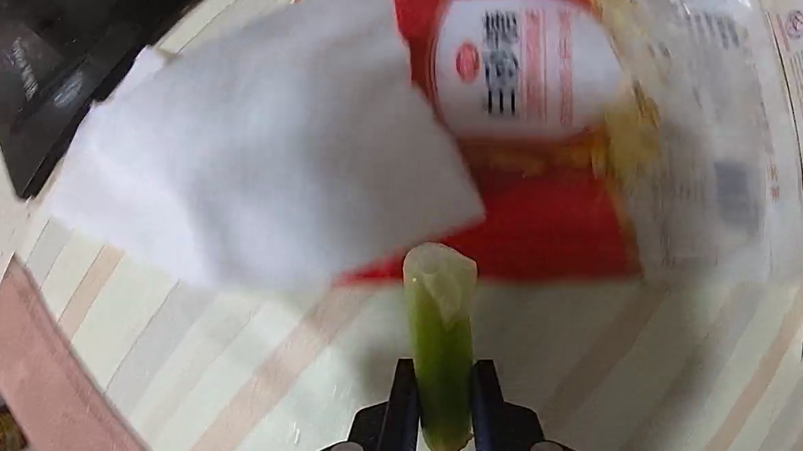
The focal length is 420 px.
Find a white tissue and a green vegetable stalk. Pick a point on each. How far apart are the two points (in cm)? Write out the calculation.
White tissue: at (261, 166), depth ≈ 11.2 cm
Green vegetable stalk: at (439, 338), depth ≈ 9.7 cm
Difference in the image plane ≈ 6.9 cm
Depth difference = 11.2 - 9.7 = 1.5 cm
Distance = sqrt(difference in the image plane^2 + depth difference^2) = sqrt(6.9^2 + 1.5^2) = 7.1 cm
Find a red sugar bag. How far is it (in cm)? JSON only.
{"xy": [529, 97], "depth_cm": 11.2}
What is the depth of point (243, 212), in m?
0.11
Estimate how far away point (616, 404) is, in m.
0.12
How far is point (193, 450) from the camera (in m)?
0.11
